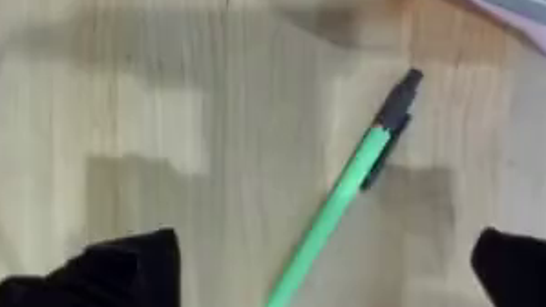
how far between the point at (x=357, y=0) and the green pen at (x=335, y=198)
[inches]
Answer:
Approximately 3.9 inches.
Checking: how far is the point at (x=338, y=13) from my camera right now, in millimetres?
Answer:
Approximately 346 millimetres.
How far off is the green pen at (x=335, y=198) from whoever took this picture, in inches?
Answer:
Approximately 13.5 inches.
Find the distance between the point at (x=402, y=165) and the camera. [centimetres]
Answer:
Approximately 35.3 centimetres.
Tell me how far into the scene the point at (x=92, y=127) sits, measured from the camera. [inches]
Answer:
Approximately 13.4 inches.
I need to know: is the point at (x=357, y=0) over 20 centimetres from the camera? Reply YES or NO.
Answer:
YES.
